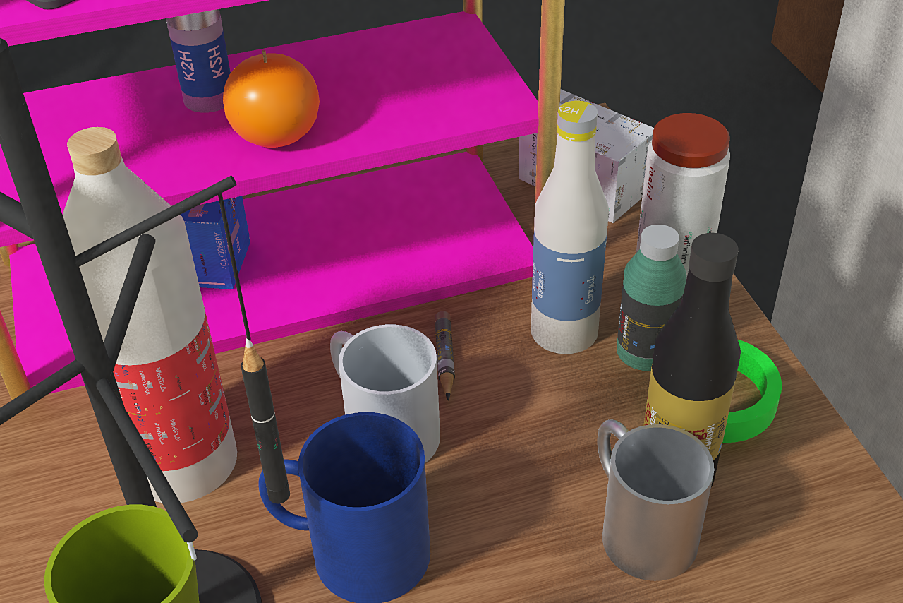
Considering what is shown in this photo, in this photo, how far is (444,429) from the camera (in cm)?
94.6

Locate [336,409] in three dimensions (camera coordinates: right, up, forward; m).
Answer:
(-0.097, -0.090, 0.966)

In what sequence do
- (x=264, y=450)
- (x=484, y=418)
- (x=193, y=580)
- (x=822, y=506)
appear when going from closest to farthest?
(x=193, y=580) → (x=264, y=450) → (x=822, y=506) → (x=484, y=418)

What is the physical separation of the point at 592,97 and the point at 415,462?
1707mm

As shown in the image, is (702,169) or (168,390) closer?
(168,390)

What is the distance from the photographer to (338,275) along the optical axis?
1.07m

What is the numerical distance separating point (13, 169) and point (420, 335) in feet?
1.35

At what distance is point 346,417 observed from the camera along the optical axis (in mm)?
812

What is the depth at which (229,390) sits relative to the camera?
984mm

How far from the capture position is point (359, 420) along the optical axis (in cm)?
81.7

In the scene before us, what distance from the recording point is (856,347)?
4.789 ft

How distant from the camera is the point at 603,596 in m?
0.83

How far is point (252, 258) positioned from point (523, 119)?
30.0 centimetres

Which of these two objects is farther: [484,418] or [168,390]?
[484,418]

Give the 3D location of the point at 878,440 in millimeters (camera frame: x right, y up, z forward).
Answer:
(541, -176, 1457)

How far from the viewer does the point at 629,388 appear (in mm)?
975

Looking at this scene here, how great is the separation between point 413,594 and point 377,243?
1.250 ft
